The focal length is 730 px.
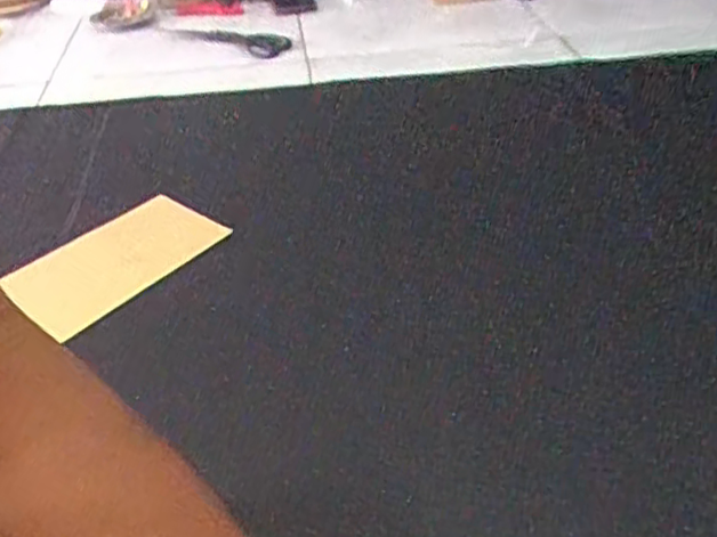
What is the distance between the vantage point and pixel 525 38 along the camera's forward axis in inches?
39.78

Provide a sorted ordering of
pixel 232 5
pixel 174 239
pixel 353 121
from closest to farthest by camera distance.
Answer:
pixel 174 239 → pixel 353 121 → pixel 232 5

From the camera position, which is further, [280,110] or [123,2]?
[123,2]

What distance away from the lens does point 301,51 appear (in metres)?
1.076

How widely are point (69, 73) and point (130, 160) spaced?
0.351 metres

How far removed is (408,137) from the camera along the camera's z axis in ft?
2.893

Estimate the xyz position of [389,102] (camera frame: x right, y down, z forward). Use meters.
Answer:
(0.038, -0.203, 0.889)

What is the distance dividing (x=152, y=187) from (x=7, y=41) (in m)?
0.531

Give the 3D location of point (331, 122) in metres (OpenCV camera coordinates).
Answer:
(-0.034, -0.186, 0.924)

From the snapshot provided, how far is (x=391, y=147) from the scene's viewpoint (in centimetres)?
89.1

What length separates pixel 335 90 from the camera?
976 mm

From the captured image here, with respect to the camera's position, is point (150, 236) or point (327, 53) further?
point (327, 53)

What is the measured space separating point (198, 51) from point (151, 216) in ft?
1.506

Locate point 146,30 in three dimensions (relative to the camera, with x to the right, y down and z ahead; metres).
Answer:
(-0.362, -0.409, 1.226)

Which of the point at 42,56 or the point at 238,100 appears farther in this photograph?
the point at 42,56

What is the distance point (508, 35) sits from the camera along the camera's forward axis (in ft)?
3.410

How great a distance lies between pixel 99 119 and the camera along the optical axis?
0.993 metres

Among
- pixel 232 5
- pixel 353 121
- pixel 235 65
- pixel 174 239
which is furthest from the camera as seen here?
pixel 232 5

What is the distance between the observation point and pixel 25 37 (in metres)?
1.276

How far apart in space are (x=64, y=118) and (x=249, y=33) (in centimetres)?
34.5

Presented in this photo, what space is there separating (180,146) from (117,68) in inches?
13.91

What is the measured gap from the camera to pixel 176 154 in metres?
0.976

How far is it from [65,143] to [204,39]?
0.962 ft
